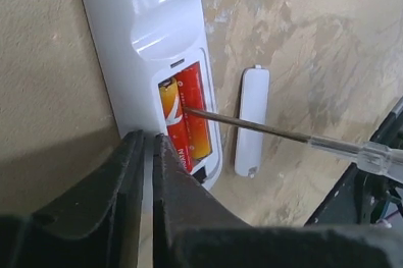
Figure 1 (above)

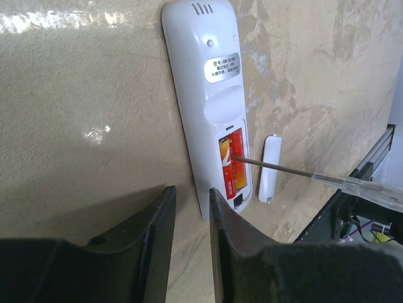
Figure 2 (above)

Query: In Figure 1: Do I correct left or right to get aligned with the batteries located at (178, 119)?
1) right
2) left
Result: 1
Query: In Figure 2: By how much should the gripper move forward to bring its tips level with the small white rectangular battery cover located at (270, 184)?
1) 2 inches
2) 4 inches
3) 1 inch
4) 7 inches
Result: 1
